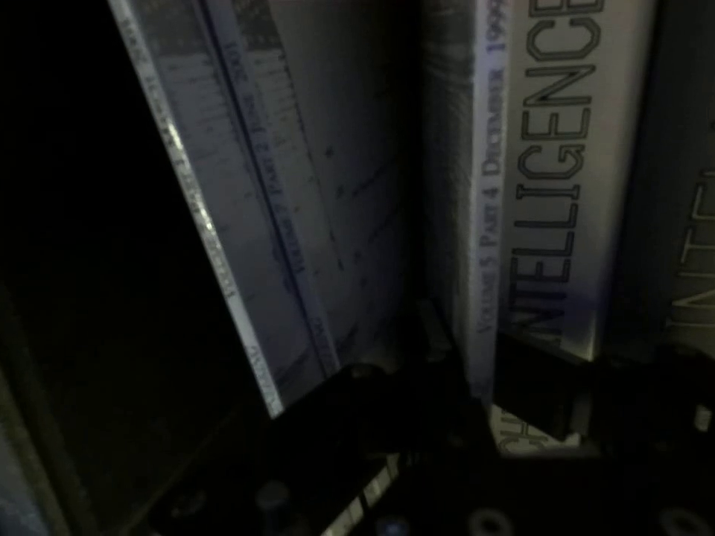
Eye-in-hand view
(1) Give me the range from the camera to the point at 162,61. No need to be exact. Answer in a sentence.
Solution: I'd estimate 0.09 metres.
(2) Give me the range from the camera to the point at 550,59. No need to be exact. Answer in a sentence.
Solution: I'd estimate 0.12 metres.
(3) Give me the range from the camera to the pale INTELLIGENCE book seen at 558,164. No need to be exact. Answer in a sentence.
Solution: I'd estimate 0.13 metres.
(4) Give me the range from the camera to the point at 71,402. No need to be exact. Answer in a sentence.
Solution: I'd estimate 0.13 metres.
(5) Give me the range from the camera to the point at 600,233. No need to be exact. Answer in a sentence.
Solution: I'd estimate 0.13 metres.
